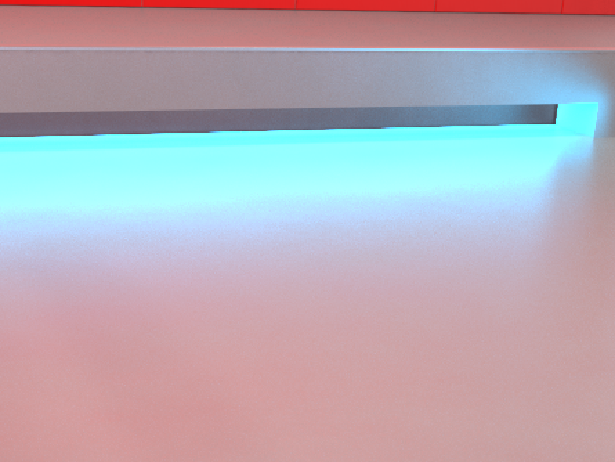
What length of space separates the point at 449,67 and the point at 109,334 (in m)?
1.71

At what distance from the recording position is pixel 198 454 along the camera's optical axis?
4.82 ft

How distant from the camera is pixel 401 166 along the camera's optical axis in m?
3.04

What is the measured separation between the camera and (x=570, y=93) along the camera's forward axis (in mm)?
3465

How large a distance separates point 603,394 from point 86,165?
1503 millimetres

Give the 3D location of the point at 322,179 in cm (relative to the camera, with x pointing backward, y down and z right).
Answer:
(-286, -12, 4)

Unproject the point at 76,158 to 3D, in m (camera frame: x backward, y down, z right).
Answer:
(-2.91, -0.17, -0.54)

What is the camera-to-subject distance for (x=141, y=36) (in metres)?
3.13

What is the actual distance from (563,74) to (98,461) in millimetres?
2325

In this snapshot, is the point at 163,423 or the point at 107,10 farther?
the point at 107,10

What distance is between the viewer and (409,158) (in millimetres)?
3132

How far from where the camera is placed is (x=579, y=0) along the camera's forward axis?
434 cm

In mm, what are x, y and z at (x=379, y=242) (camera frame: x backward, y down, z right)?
(-2391, 24, 140)

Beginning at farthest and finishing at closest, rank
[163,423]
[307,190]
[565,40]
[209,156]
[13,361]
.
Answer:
[565,40], [209,156], [307,190], [13,361], [163,423]

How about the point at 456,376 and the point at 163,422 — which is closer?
the point at 163,422

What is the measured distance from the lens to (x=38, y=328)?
1.84 meters

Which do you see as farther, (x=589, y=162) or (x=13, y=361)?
(x=589, y=162)

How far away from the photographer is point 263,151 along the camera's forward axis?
10.2ft

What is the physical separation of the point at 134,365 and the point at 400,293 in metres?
0.56

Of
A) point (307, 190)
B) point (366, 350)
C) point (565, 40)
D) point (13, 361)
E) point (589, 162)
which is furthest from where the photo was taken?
point (565, 40)

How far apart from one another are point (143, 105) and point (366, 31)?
83 cm

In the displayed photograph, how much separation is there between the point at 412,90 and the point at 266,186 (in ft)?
2.23

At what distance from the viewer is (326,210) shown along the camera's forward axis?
2591 mm
